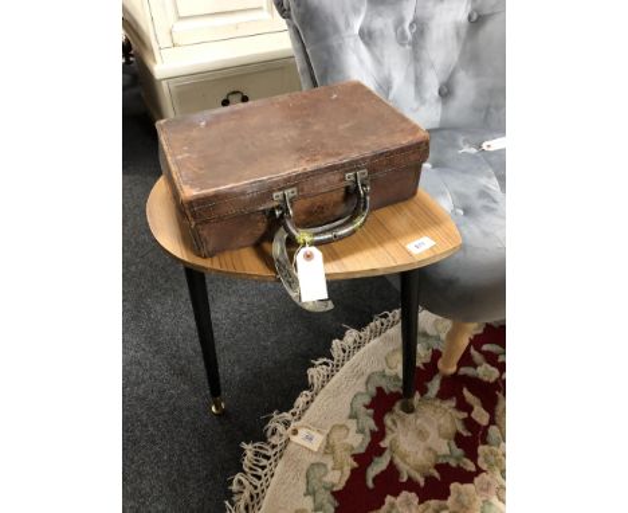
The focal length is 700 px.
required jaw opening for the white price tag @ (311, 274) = 3.2 cm
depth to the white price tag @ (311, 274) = 85.6 cm
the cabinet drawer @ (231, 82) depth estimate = 177.9 cm
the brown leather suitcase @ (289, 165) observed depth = 87.9 cm
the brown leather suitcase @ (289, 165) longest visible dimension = 34.0 cm
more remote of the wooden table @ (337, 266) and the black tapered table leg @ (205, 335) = the black tapered table leg
